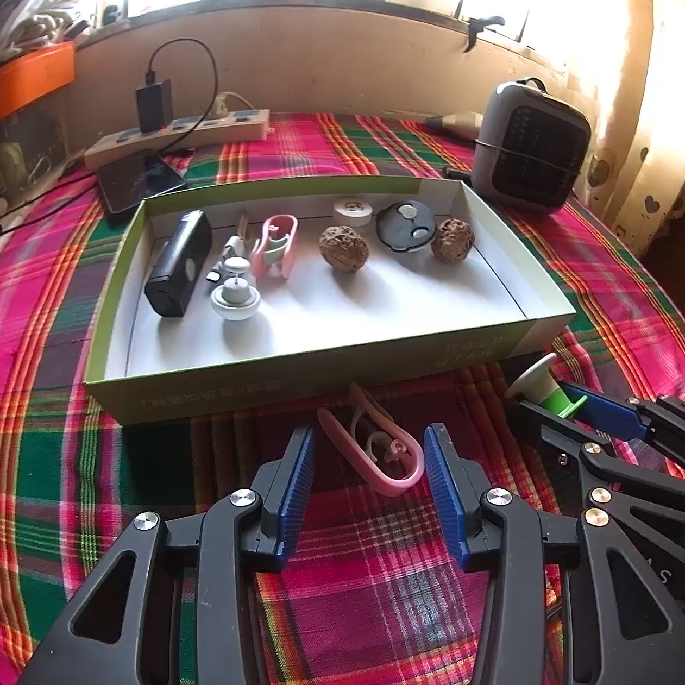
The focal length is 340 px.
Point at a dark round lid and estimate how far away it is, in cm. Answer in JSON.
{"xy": [405, 227], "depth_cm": 21.5}
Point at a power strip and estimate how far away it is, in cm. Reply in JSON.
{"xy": [174, 130], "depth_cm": 29.0}
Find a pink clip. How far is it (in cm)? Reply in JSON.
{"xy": [376, 453], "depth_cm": 13.1}
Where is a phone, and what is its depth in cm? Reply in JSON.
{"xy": [139, 180], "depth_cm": 23.5}
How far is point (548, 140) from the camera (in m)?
0.242
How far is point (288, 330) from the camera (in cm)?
16.8
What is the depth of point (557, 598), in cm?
10.1
